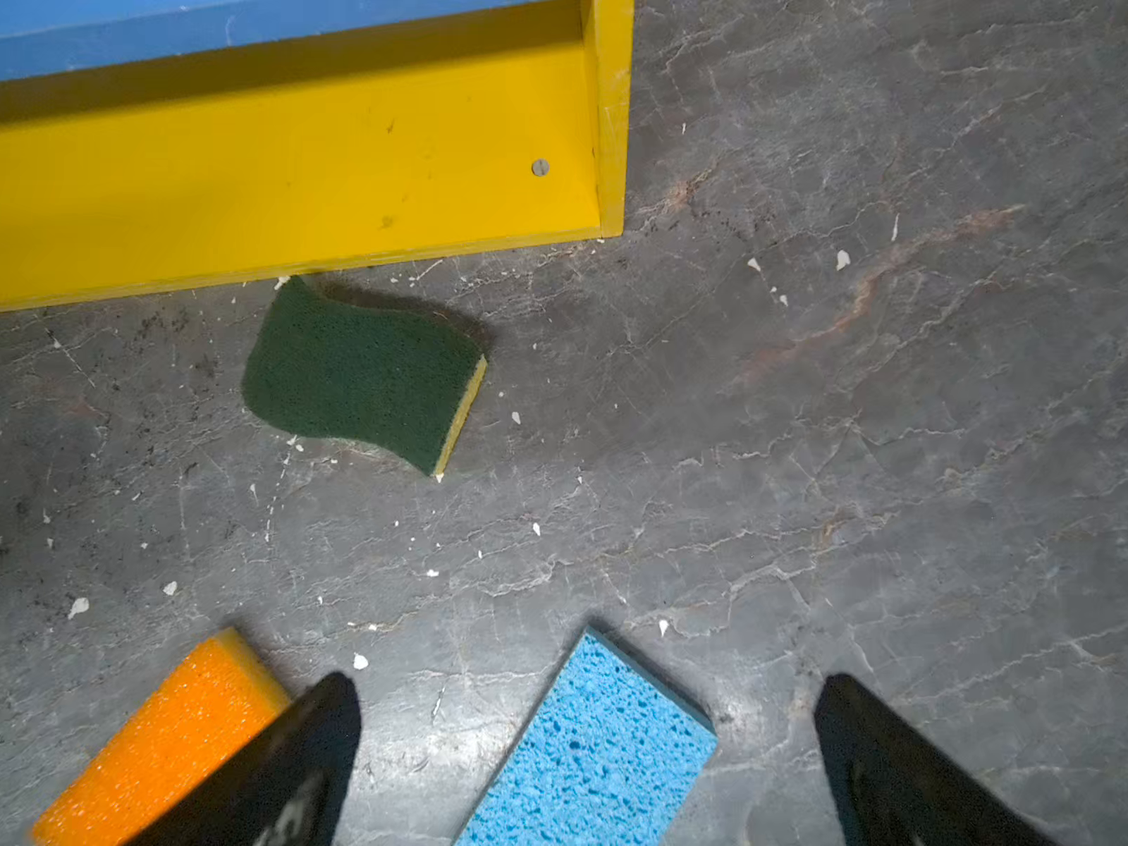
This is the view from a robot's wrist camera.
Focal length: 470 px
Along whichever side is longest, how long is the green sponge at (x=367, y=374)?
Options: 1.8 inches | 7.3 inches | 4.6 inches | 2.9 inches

4.6 inches

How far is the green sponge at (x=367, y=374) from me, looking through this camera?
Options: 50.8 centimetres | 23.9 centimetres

23.9 centimetres

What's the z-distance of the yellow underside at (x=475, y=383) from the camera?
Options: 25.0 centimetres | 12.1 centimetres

25.0 centimetres

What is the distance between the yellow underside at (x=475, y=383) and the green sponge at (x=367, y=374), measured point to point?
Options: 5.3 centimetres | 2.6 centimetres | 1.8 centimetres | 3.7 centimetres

5.3 centimetres

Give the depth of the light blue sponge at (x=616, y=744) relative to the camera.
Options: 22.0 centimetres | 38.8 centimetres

22.0 centimetres

